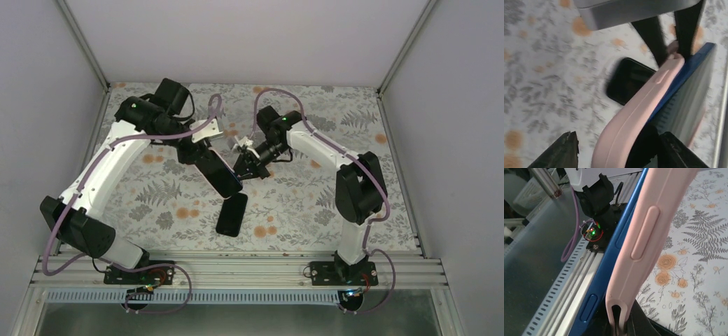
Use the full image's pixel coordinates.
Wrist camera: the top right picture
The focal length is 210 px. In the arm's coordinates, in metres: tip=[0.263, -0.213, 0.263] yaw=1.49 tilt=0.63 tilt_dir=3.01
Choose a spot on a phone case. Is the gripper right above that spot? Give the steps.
Phone case: pixel (639, 111)
Spot straight below the gripper: (617, 143)
Offset right in the image: about 0.010 m
Offset up in the image: about 0.014 m
Image right, in the arm's axes = (cos(yaw), sin(yaw)) = (cos(1.49), sin(1.49)) = (0.081, 0.997)
Image up, in the arm's axes = (-sin(yaw), cos(yaw)) = (-0.997, 0.081)
Move = offset right * image right + offset up * image up = 0.010 * (0.081, 0.997) + 0.014 * (-0.997, 0.081) = (-0.013, 0.011) m
New position = tip + move = (0.263, -0.213) + (-0.013, 0.011) = (0.250, -0.202) m
Distance to move = sqrt((-0.013)^2 + 0.011^2) = 0.017 m
Lined up (within 0.02 m)? 0.017 < 0.02, so yes
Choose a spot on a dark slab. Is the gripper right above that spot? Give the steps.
Dark slab: pixel (624, 80)
Spot straight below the gripper: (617, 143)
Offset right in the image: about 0.021 m
Offset up in the image: about 0.063 m
Image right, in the arm's axes = (cos(yaw), sin(yaw)) = (cos(1.49), sin(1.49)) = (0.081, 0.997)
Image up, in the arm's axes = (-sin(yaw), cos(yaw)) = (-0.997, 0.081)
Move = offset right * image right + offset up * image up = 0.021 * (0.081, 0.997) + 0.063 * (-0.997, 0.081) = (-0.061, 0.026) m
New position = tip + move = (0.263, -0.213) + (-0.061, 0.026) = (0.202, -0.187) m
Distance to move = sqrt((-0.061)^2 + 0.026^2) = 0.066 m
Lined up (within 0.02 m)? 0.066 >= 0.02, so no
